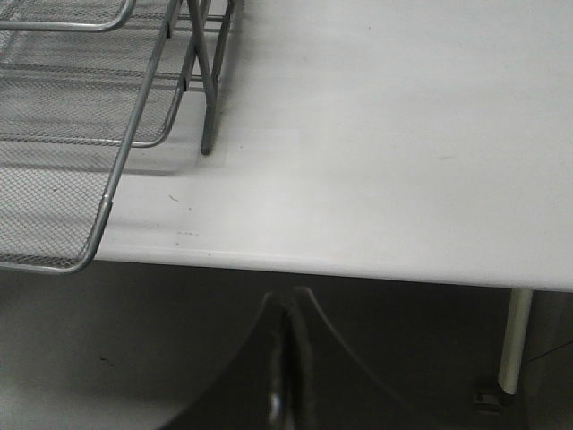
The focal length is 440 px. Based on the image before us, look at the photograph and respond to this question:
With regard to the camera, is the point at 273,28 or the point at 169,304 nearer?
the point at 273,28

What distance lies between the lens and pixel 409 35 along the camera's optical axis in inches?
21.10

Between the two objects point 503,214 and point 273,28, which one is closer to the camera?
point 503,214

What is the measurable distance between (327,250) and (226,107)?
201 mm

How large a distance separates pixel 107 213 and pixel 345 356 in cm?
25.4

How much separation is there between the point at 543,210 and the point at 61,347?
1075 millimetres

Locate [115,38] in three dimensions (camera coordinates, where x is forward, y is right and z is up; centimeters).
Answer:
(52.8, -19.9, 19.8)

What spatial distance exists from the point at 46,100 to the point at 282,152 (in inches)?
10.53

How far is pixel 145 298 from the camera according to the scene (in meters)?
0.994

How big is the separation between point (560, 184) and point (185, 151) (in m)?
0.369

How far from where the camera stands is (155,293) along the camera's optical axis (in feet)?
3.216

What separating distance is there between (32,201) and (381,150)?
0.350m

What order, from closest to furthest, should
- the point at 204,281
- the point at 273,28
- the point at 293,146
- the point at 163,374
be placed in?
the point at 293,146 → the point at 273,28 → the point at 204,281 → the point at 163,374

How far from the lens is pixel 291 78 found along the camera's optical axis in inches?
19.98

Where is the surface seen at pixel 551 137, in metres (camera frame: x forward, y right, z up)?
(0.452, 0.272, 0.068)

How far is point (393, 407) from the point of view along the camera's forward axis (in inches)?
2.53

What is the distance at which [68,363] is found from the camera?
105.3cm

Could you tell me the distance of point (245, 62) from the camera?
522 millimetres

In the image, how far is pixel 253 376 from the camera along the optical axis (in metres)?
0.074

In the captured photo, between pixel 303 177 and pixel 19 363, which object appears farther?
pixel 19 363

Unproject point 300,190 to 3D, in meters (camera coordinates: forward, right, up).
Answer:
(0.431, 0.016, 0.014)

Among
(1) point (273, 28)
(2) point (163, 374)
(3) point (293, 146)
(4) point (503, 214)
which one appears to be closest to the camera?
(4) point (503, 214)

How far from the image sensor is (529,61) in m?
0.507
